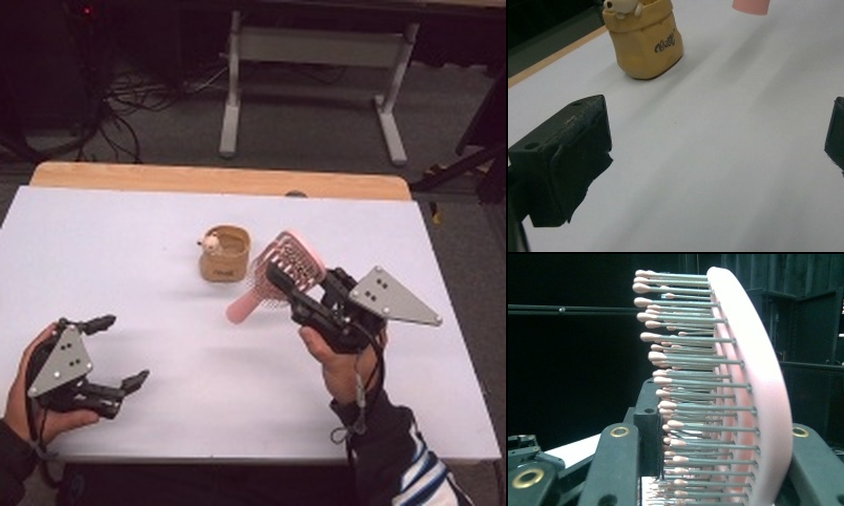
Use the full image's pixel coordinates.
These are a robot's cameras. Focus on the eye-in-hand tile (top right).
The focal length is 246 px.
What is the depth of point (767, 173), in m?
0.171
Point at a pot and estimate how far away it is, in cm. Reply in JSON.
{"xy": [646, 35], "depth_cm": 26.1}
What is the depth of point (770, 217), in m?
0.149
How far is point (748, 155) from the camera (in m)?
0.185
